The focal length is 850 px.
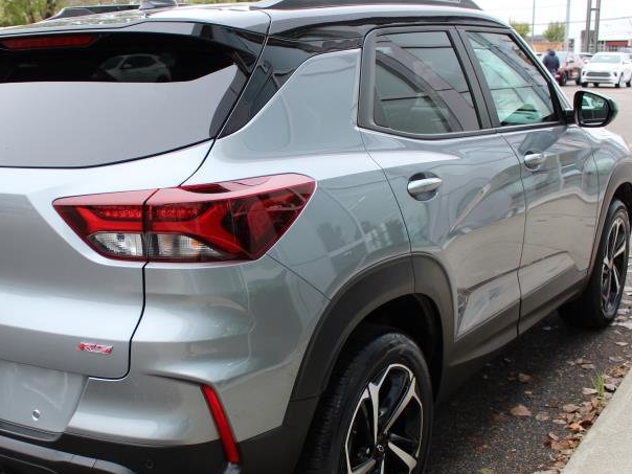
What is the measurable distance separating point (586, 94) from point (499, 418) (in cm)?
179

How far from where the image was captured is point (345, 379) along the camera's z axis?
261 cm

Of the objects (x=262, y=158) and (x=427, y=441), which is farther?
(x=427, y=441)

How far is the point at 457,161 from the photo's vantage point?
328cm

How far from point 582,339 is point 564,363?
44cm

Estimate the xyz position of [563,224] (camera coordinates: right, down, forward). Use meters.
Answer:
(1.18, -0.06, 4.26)

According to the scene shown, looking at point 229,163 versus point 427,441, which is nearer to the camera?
point 229,163

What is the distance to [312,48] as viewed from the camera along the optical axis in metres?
2.75

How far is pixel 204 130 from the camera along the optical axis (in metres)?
2.40

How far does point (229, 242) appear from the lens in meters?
2.24

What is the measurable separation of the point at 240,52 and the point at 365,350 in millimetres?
989

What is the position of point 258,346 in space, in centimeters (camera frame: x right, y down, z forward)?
(-15, 30, 228)

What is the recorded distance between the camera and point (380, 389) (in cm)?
281

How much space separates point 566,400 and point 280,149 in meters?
2.51

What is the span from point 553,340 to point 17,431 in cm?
364

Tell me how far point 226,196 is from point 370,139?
2.53 feet

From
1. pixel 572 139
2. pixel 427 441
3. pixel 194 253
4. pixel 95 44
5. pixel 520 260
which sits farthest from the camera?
pixel 572 139

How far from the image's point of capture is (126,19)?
2.74 meters

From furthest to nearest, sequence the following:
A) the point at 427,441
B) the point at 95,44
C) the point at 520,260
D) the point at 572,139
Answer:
1. the point at 572,139
2. the point at 520,260
3. the point at 427,441
4. the point at 95,44

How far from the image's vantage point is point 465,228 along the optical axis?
325cm

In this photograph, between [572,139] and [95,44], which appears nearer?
[95,44]

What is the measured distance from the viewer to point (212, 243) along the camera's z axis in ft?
7.30

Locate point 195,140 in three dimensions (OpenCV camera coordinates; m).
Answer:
(-0.34, -0.27, 2.38)
